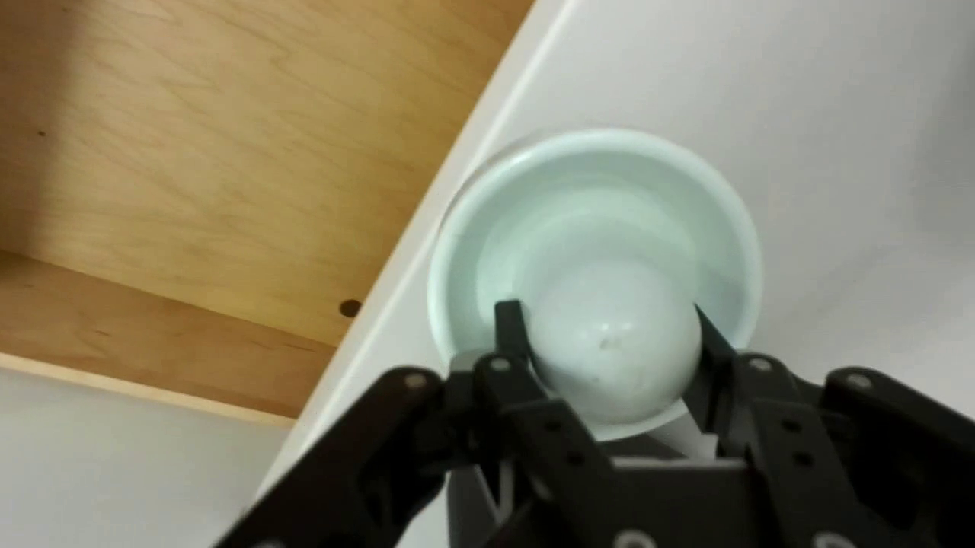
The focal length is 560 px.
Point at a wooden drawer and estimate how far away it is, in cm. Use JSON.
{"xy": [228, 153], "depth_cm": 38.2}
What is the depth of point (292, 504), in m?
0.083
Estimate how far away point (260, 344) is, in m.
0.443
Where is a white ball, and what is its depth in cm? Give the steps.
Position in the image: (612, 349)
Edges: (555, 279), (679, 396)
Size in the image = √((679 - 555)² + (396 - 279)²) = 170 px
True size ≈ 4.2 cm
Distance from the camera = focal length × true size / size in the image = 560 × 4.2 / 170 = 13.8 cm
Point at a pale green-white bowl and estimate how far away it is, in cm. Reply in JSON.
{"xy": [455, 244], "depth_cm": 16.2}
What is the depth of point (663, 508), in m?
0.085
